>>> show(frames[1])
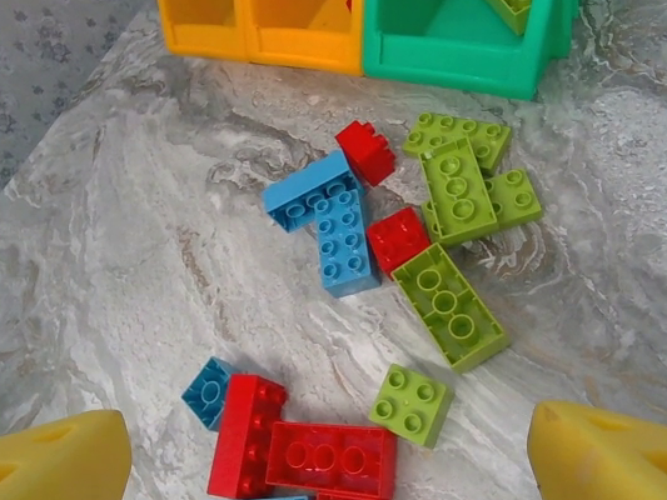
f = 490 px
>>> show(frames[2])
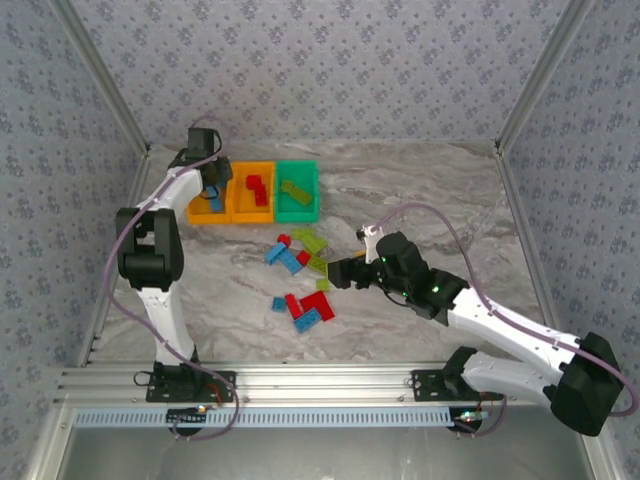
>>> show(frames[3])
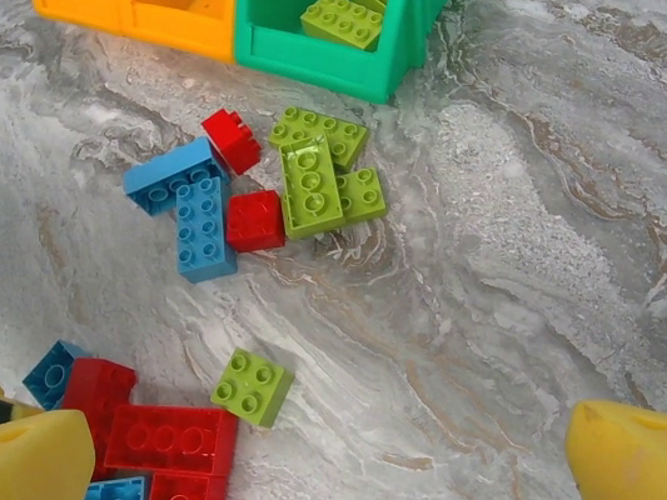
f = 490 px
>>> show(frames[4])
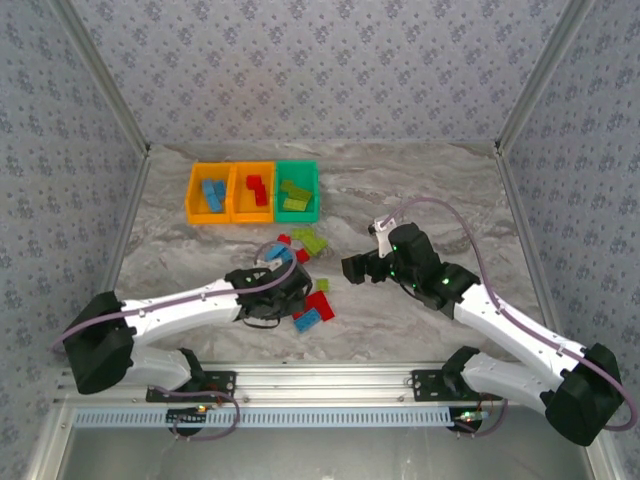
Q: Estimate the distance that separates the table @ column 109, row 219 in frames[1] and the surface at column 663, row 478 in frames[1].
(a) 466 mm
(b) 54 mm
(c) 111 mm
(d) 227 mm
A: a
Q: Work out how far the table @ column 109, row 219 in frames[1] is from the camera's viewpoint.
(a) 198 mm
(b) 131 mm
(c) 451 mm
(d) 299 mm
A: c
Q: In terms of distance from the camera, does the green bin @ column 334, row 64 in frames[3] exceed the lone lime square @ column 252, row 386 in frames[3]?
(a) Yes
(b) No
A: a
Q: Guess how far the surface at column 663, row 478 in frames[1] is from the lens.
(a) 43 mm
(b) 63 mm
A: b
